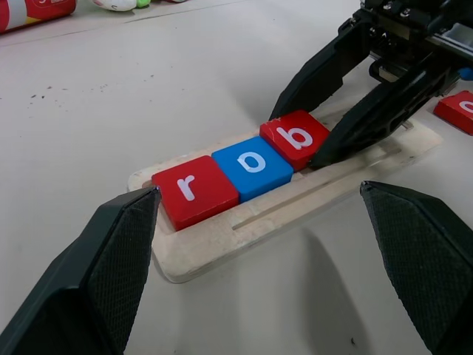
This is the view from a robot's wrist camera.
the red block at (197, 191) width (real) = 3cm
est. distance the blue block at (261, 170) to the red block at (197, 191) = 3cm
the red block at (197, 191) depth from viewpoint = 13cm
